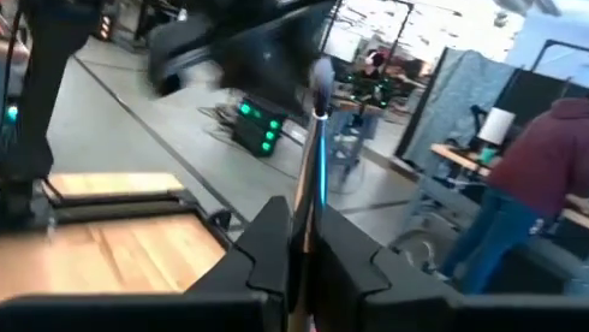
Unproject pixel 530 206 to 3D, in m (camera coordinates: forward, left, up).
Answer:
(2.453, -1.399, -0.236)

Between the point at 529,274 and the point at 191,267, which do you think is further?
the point at 529,274

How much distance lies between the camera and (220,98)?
518.9 cm

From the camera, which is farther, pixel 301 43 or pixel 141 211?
pixel 141 211

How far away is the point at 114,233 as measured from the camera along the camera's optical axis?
72.4cm

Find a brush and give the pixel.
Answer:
[308, 162]

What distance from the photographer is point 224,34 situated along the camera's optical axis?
0.824 ft

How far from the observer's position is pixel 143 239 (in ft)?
2.437

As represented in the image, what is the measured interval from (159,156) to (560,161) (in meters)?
2.682

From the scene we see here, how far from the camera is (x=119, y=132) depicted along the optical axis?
3.180 meters

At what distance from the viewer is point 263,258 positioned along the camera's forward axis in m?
0.070

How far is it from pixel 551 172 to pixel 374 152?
9.366 feet

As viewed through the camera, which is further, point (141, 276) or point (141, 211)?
point (141, 211)

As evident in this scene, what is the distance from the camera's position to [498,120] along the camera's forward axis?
9.849 ft

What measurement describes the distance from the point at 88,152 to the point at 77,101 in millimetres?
1032

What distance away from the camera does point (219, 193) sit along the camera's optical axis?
2.899 metres

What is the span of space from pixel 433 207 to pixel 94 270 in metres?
3.065

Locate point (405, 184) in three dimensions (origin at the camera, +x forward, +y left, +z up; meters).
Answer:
(4.862, -1.330, -0.218)
